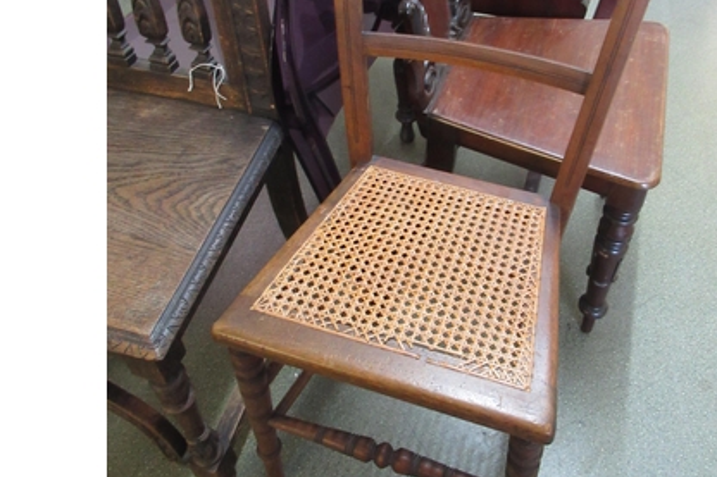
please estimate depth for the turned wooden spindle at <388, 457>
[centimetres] approximately 95.3 cm
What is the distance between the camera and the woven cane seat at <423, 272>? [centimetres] approximately 89.1 cm
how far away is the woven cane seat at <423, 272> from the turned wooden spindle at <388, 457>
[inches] approximately 10.5 in
